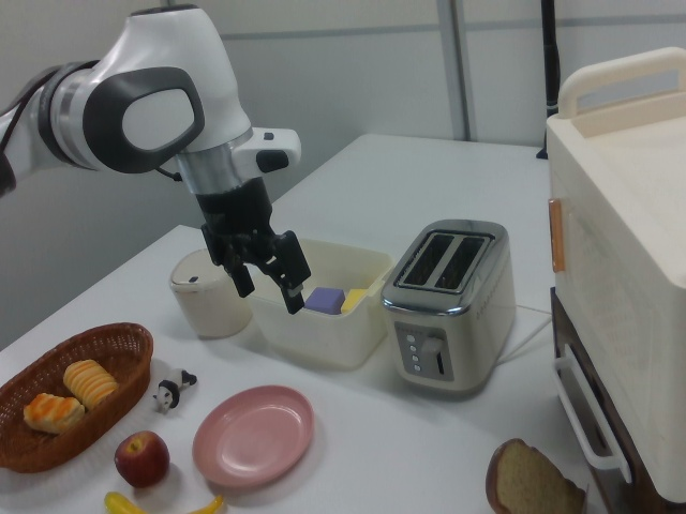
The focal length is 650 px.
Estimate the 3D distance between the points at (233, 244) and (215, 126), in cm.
15.2
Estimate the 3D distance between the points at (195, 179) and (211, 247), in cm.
14.2
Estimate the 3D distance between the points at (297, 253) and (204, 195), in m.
0.119
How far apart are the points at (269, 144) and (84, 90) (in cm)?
18.2
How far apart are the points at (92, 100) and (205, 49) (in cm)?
11.9
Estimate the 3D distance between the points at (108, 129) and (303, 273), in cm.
26.0
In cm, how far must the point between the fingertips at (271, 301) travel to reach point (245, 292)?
4.4
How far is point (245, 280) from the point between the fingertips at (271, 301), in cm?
4.8
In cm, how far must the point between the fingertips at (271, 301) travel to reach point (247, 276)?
4.9
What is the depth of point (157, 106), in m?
0.573
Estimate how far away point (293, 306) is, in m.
0.747
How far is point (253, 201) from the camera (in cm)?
69.4
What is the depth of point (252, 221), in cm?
69.9
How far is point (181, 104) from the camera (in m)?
0.591
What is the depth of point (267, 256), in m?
0.728
